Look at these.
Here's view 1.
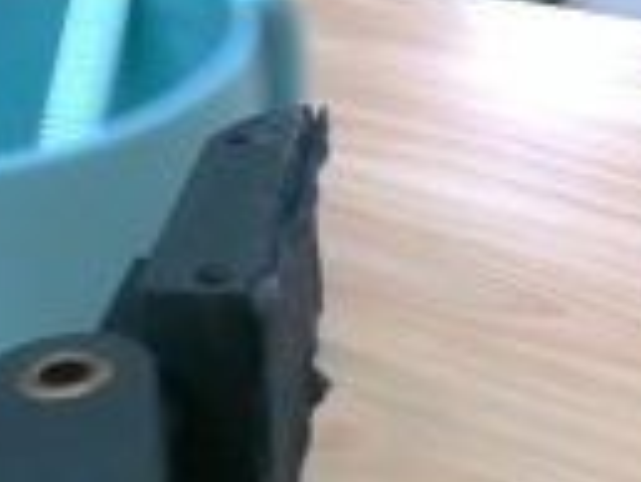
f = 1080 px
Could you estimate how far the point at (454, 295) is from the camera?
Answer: Approximately 28.0 cm
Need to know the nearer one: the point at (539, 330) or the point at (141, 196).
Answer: The point at (141, 196)
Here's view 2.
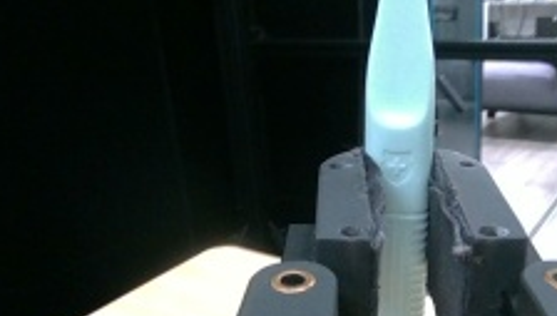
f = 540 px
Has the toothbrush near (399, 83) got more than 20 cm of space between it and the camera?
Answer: No
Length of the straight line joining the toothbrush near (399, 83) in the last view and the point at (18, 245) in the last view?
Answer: Approximately 122.1 cm
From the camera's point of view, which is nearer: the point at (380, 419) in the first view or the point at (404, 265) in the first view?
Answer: The point at (380, 419) in the first view
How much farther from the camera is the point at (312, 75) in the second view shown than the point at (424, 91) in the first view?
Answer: 97.1 cm
